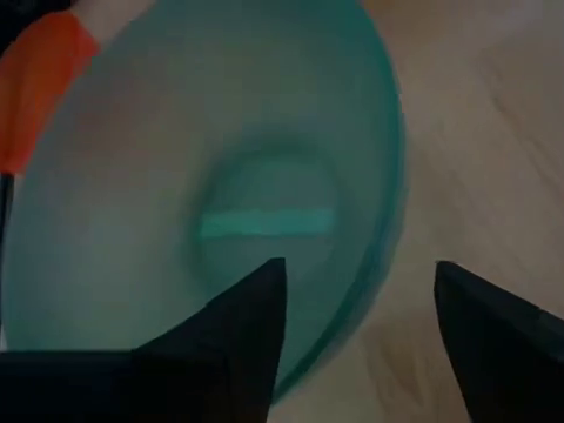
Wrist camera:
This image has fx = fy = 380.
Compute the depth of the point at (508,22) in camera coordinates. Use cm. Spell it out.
Fifteen centimetres
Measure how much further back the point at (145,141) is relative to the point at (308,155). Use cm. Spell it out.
Three centimetres
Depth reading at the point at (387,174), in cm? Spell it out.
Fifteen centimetres
